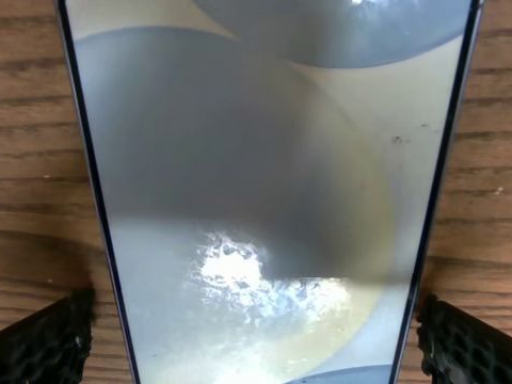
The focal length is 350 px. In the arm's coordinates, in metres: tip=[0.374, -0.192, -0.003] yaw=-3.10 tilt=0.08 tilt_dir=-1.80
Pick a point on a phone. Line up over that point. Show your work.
Phone: at (269, 107)
Where the gripper would land: (255, 315)
Error right in the picture ≈ 0.001 m
Error up in the picture ≈ 0.056 m
Picture right, in the arm's axes = (cos(yaw), sin(yaw)) = (cos(-3.10), sin(-3.10)) = (-0.999, -0.042)
Picture up, in the arm's axes = (-sin(yaw), cos(yaw)) = (0.042, -0.999)
Move = error right × picture right + error up × picture up = 0.001 × (-0.999, -0.042) + 0.056 × (0.042, -0.999) = (0.001, -0.056) m
Target = tip + move = (0.374, -0.192) + (0.001, -0.056) = (0.375, -0.248) m
Distance to move = √(0.001² + (-0.056)²) = 0.056 m
Lined up to begin with (within 0.02 m)? 0.056 ≥ 0.02, so no
